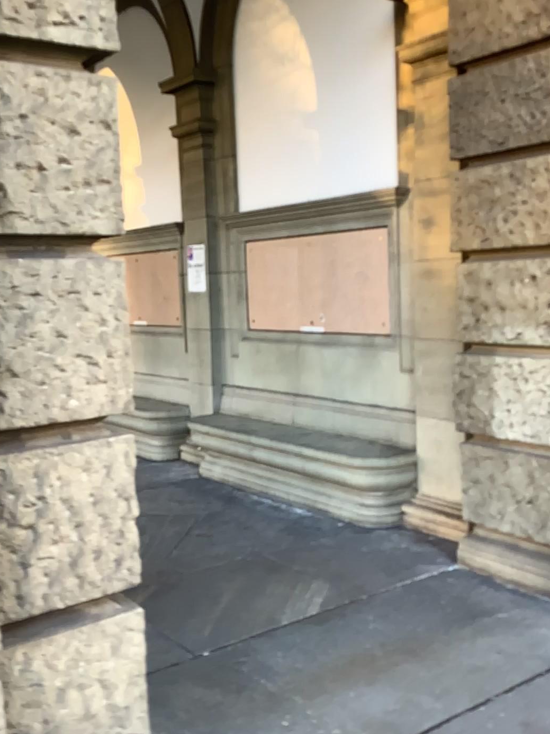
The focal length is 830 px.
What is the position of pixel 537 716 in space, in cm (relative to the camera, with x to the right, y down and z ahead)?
(99, 131, 315)

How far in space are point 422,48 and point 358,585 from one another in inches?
119

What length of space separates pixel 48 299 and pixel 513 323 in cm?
278

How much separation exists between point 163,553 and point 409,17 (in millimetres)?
3435

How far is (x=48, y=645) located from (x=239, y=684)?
135 centimetres

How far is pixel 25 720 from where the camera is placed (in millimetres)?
2305

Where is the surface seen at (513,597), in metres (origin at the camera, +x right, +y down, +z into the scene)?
(1.23, 1.19, 4.30)

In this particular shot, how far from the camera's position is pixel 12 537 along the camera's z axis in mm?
2239

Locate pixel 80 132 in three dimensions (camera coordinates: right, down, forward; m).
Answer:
(-0.53, -0.64, 2.26)

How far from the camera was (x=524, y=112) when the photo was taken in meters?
4.11

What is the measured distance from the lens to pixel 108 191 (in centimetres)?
231

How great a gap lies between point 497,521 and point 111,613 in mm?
2716

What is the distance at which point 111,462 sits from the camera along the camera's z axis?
2407mm

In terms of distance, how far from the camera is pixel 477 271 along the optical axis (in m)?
4.51

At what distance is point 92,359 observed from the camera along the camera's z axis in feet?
7.63

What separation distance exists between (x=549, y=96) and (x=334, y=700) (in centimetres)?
295

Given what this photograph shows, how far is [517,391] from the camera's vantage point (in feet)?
14.2

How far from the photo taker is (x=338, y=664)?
3612mm
